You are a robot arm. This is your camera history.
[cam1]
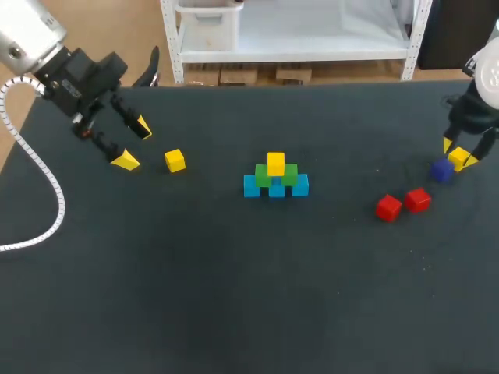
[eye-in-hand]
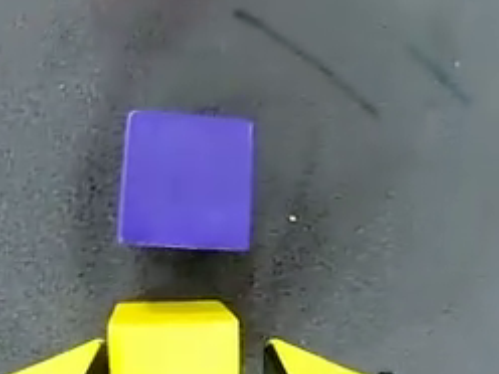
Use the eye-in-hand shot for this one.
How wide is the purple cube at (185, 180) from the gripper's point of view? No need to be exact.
about 0.03 metres
